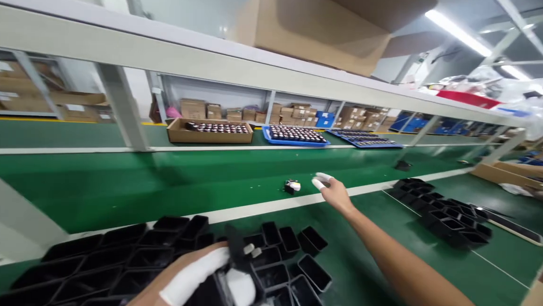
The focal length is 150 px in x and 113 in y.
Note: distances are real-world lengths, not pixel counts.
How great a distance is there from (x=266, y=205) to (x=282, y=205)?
45mm

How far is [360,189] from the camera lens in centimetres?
59.0

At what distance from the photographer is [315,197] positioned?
47.5 centimetres

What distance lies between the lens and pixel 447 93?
0.42m

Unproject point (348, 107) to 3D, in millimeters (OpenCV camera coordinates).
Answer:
(2134, -1681, 3933)

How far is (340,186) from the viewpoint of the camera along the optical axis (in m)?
0.36

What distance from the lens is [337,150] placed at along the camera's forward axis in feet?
3.36

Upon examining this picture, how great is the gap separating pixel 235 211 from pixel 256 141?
21.34 inches

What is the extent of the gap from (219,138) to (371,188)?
2.490 ft

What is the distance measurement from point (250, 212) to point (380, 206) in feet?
1.45

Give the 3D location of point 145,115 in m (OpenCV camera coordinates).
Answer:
(-2.160, -0.851, 2.579)

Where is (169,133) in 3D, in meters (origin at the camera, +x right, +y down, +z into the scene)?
(-0.465, -0.122, 0.690)

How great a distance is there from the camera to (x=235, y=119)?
2.95m

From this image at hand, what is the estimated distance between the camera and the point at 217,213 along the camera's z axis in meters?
0.40

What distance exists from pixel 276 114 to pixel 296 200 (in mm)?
3020

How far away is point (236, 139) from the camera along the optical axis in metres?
0.80

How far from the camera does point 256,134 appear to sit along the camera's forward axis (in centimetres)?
98.5
